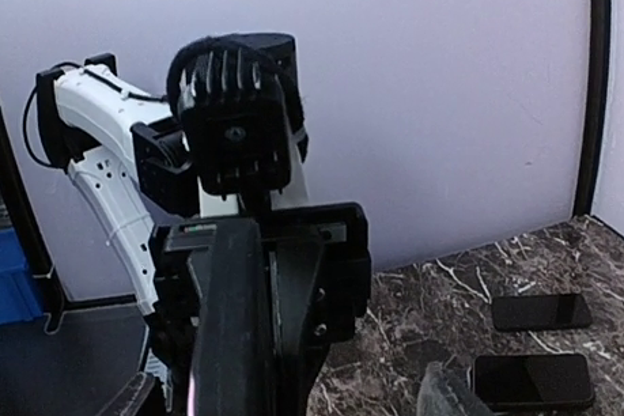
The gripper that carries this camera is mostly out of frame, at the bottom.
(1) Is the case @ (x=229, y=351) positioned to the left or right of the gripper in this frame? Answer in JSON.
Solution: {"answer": "left"}
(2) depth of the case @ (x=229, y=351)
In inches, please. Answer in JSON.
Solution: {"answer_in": 3.2}
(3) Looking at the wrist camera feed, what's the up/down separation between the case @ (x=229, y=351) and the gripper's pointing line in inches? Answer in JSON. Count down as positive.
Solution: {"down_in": -0.8}
